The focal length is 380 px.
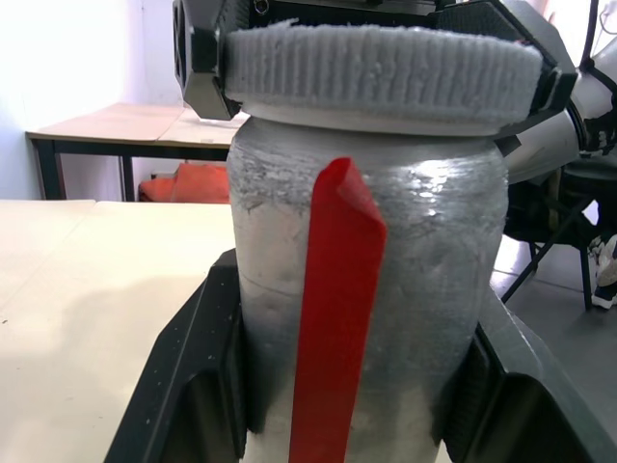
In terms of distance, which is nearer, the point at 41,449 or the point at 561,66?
the point at 561,66

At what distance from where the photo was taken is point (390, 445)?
0.07 meters

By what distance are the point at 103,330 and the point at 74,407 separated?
0.09m

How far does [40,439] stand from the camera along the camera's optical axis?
0.23m

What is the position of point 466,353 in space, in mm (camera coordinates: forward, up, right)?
(63, -20, 27)

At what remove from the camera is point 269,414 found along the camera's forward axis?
0.07 meters

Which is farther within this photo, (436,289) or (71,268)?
(71,268)

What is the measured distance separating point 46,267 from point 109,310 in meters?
0.13

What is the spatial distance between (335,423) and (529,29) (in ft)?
0.25

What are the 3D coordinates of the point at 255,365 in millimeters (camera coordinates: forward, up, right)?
(66, -23, -9)

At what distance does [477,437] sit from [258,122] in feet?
0.21

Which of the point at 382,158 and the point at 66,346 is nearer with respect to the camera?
the point at 382,158

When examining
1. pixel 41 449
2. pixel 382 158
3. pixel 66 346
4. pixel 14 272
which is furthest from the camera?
pixel 14 272

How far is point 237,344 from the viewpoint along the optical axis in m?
0.06

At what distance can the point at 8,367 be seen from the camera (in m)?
0.29

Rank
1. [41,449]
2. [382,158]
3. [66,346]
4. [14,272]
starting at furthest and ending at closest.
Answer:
[14,272] > [66,346] > [41,449] > [382,158]

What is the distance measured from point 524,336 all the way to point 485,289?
1.0 cm

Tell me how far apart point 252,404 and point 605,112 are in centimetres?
31.7

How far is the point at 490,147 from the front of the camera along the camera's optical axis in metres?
0.06

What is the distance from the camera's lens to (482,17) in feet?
0.26

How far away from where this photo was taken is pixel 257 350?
64 mm

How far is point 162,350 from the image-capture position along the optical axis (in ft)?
0.20

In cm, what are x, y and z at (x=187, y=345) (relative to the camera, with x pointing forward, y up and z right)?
(6.0, -1.8, -1.9)
